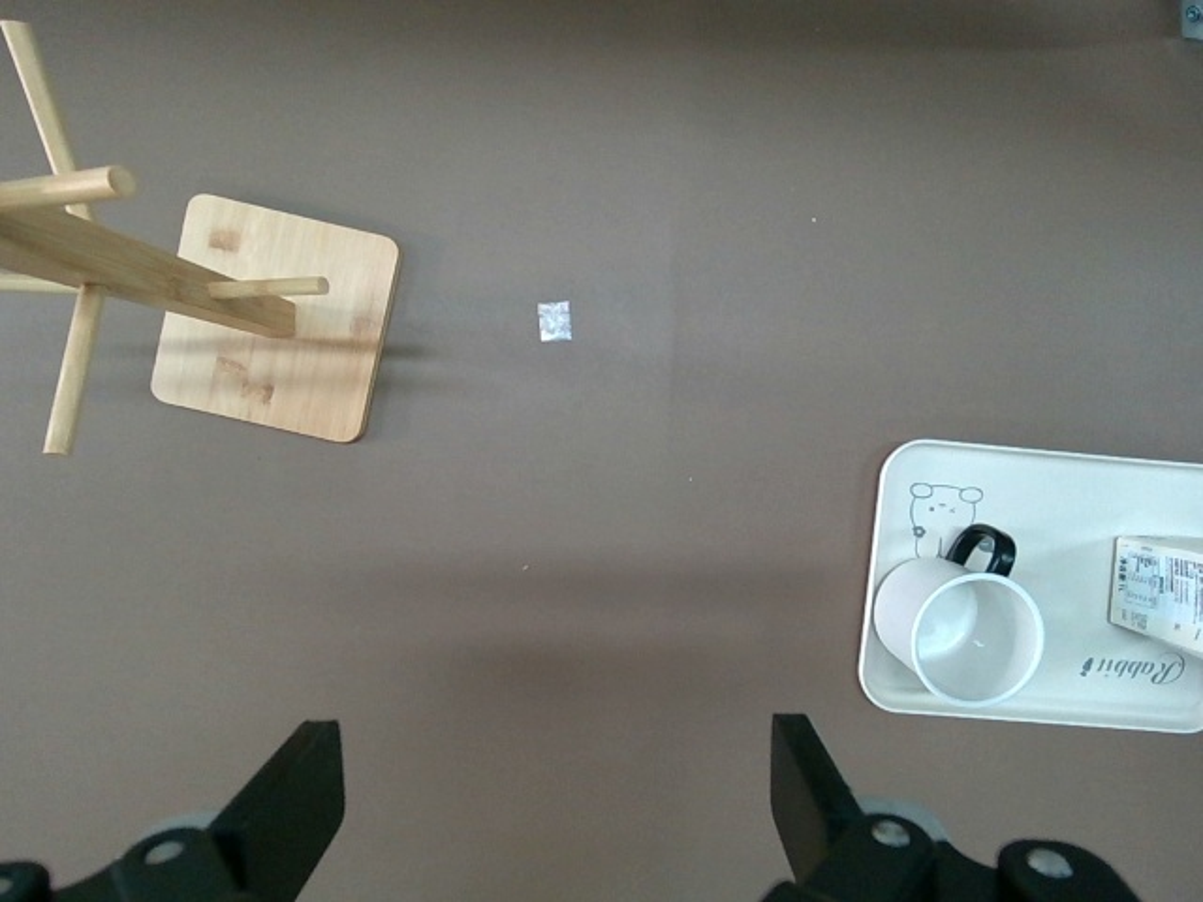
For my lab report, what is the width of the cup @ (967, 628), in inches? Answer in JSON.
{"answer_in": 3.8}

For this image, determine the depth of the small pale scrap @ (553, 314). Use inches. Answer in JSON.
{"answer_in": 22.3}

